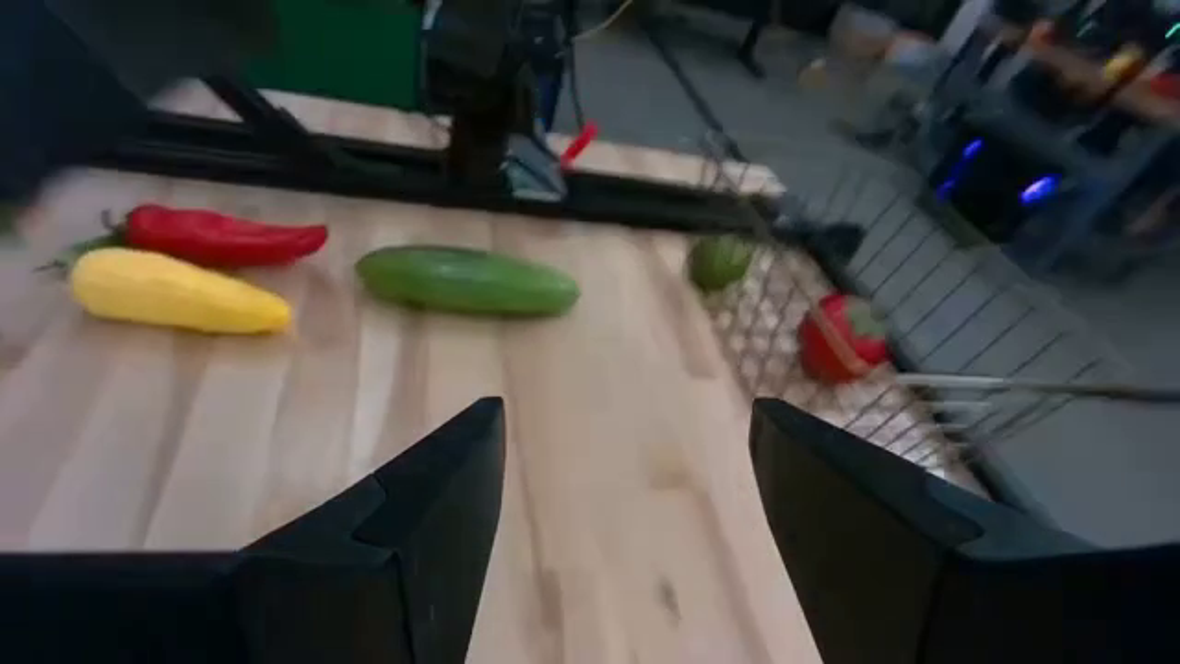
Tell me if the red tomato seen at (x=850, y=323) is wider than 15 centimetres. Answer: no
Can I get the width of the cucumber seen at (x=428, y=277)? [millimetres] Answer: Something like 46 millimetres.
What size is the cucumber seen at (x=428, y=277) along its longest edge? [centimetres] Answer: Maybe 16.3 centimetres.
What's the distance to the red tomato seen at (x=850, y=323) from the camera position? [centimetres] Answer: About 46.6 centimetres from the camera.
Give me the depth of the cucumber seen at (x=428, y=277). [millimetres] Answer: Its depth is about 426 millimetres.
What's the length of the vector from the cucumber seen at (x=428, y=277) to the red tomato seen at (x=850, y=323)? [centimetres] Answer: Close to 32.2 centimetres.
